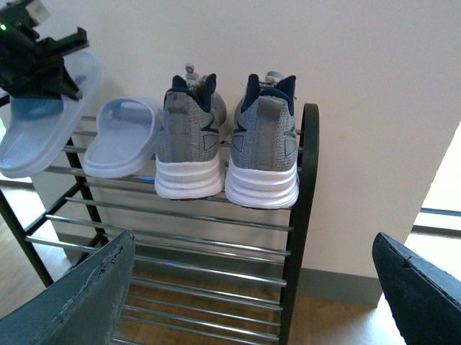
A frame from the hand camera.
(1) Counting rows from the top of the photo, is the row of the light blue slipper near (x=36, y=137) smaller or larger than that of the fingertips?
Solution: The row number is smaller for the light blue slipper near (x=36, y=137).
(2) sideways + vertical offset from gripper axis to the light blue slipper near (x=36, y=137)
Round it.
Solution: You'd move 27 centimeters left and 8 centimeters down.
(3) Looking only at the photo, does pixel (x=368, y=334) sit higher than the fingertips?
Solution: No.
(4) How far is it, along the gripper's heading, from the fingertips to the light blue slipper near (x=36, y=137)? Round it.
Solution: About 28 centimeters.
